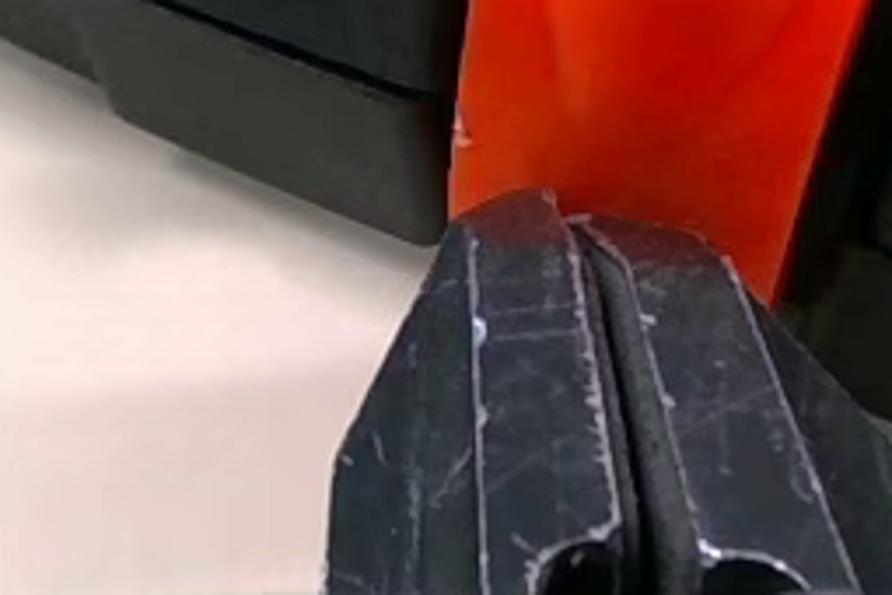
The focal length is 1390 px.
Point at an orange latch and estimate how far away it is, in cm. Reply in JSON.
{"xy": [669, 50], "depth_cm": 9.0}
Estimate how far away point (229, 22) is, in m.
0.12
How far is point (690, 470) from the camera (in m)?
0.07
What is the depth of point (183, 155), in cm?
14.8
